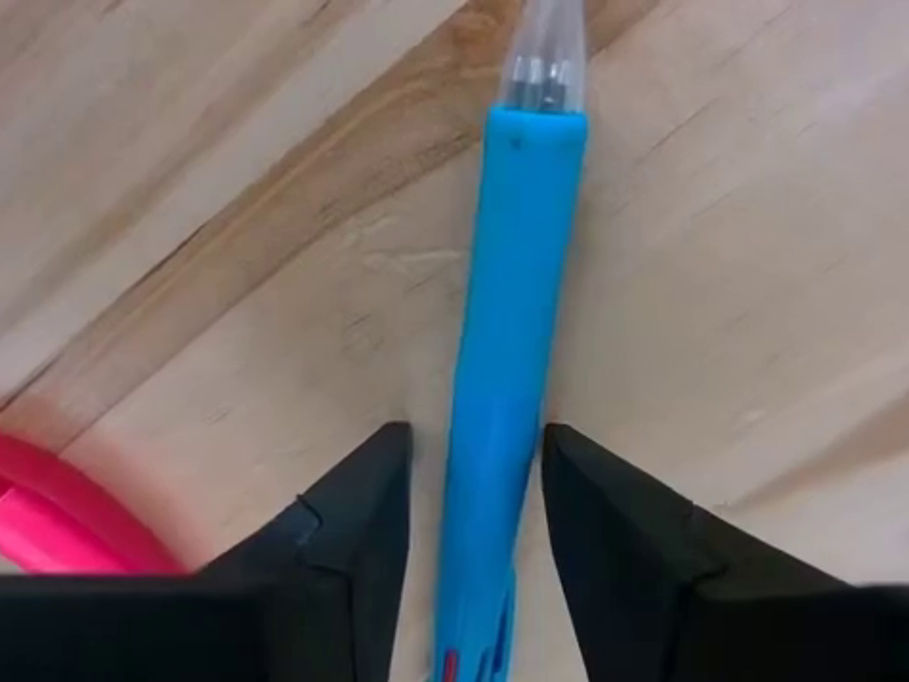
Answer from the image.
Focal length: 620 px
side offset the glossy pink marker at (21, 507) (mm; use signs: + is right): -74
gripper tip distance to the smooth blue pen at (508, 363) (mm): 27
